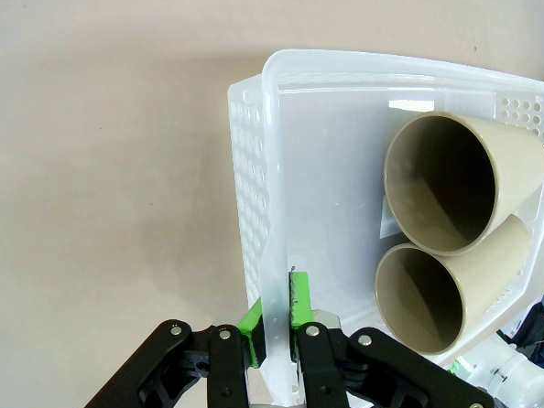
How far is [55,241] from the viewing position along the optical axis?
0.173 meters

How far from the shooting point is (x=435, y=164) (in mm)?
226

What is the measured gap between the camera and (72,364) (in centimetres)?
20.0

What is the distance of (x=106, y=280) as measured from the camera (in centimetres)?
19.2

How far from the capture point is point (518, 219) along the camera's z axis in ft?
0.768

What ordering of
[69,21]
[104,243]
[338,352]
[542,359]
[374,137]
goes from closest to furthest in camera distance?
[338,352], [69,21], [104,243], [374,137], [542,359]

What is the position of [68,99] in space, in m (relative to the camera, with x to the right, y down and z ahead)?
(-0.112, -0.058, 0.153)

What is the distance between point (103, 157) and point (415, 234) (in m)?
0.198

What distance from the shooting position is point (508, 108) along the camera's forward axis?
246 millimetres

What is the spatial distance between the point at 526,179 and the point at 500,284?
0.081 metres

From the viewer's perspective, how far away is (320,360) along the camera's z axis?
0.093 m

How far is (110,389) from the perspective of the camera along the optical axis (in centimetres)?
7.6

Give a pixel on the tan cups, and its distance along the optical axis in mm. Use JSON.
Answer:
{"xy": [434, 298], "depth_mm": 234}

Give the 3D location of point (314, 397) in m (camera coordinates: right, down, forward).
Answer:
(0.011, 0.052, 0.078)

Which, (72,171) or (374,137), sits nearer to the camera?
(72,171)

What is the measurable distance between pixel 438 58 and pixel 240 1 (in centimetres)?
16.1

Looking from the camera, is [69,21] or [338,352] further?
[69,21]

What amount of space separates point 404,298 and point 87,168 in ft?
0.772
